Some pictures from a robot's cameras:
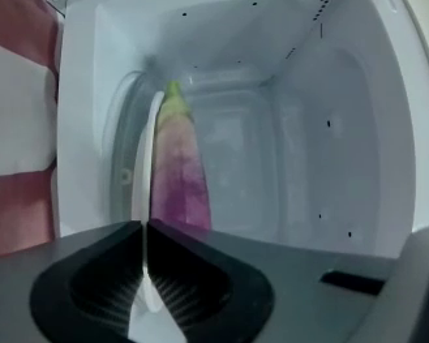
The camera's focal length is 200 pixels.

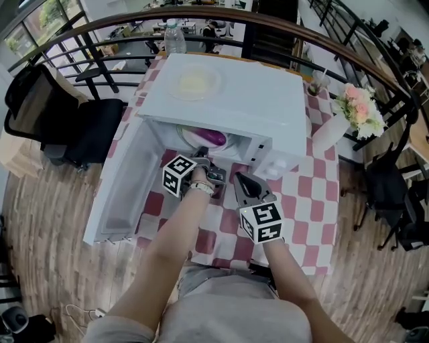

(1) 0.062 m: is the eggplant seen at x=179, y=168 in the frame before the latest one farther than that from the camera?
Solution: Yes.
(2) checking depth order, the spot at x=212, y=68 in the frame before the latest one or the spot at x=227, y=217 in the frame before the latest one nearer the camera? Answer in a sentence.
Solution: It looks like the spot at x=212, y=68 in the frame before the latest one is nearer.
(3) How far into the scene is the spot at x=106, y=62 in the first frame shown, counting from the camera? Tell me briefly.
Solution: About 0.096 m from the camera.
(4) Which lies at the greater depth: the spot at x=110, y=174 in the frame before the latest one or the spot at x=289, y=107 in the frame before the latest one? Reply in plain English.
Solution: the spot at x=289, y=107 in the frame before the latest one
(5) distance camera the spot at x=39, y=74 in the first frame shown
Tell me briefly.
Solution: Roughly 0.080 m.
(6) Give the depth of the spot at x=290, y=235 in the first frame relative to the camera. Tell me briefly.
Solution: Estimated at 0.336 m.
